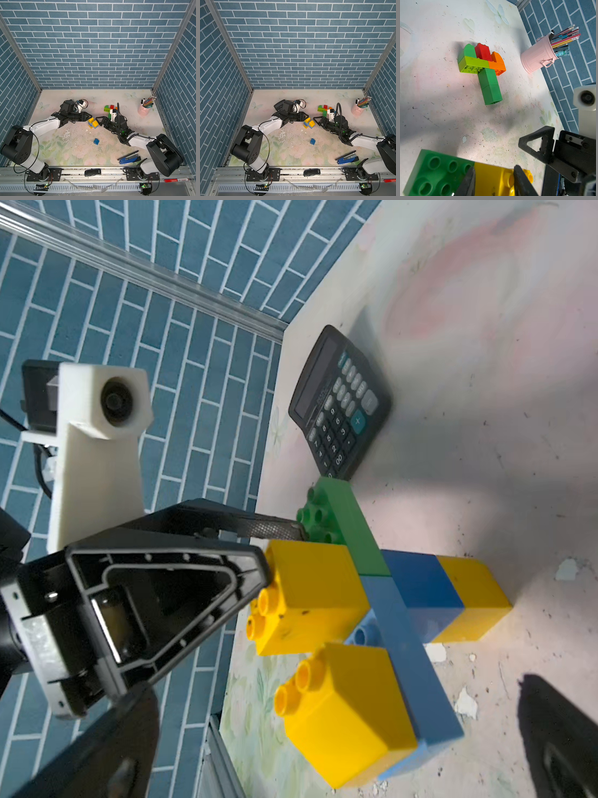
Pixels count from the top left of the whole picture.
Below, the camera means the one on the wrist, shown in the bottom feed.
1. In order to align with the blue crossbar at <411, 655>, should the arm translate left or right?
Right
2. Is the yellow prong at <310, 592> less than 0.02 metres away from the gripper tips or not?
No
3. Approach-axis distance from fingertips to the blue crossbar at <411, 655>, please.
About 3.7 centimetres
